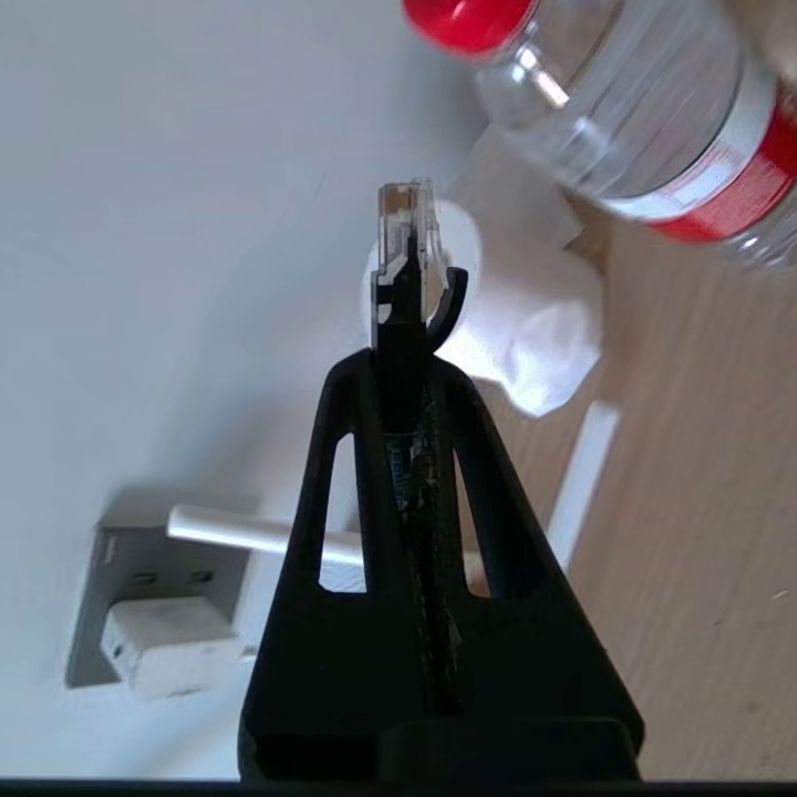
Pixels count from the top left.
Looking at the picture, what's the actual width of the white adapter?
Options: 3 cm | 8 cm | 5 cm | 2 cm
Answer: 5 cm
Estimate how far from the lens the grey wall socket is.
Options: 83 cm | 122 cm | 38 cm | 56 cm
Answer: 38 cm
From end to end, how long is the white adapter?
Options: 8 cm | 23 cm | 13 cm
Answer: 8 cm
I'd like the distance from the camera to the white adapter.
Options: 36 cm | 74 cm
Answer: 36 cm
